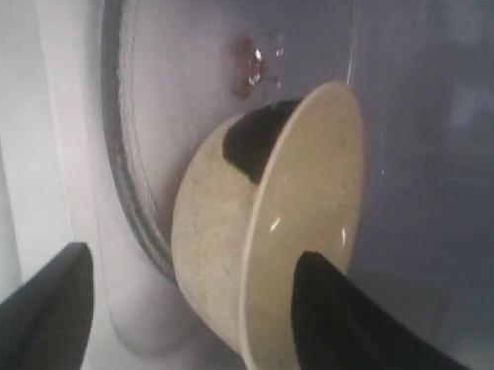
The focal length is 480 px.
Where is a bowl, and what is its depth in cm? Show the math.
Location: (230, 203)
Edge pixels: (233, 348), (295, 100)
Apparent span = √((295 - 233)² + (348 - 100)²) = 256 px
True span ≈ 9.6 cm
Distance = focal length · true span / apparent span = 480 · 9.6 / 256 = 18.0 cm
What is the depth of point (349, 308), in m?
0.097
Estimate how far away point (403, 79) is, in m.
0.410
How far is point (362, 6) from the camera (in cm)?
39.7
